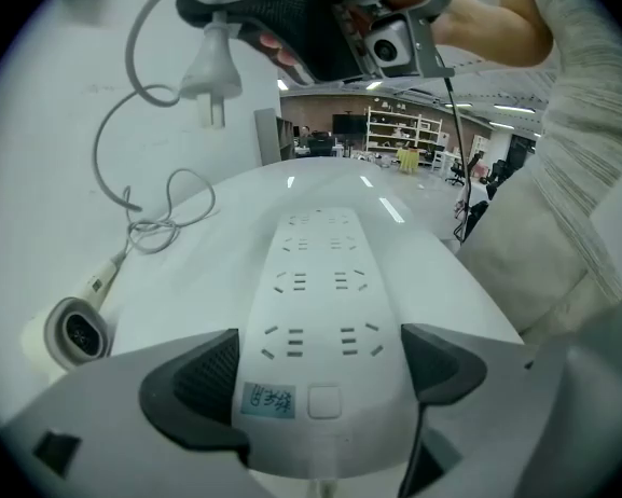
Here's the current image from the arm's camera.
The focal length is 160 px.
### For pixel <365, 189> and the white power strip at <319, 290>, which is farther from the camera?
Pixel <365, 189>

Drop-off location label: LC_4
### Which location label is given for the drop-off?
The drop-off location label is LC_4.

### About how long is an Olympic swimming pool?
An Olympic swimming pool is 50 metres long.

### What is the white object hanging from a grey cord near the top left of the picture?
It is an electrical plug.

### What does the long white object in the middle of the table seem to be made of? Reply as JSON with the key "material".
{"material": "plastic"}

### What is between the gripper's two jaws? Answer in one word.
Powerstrip

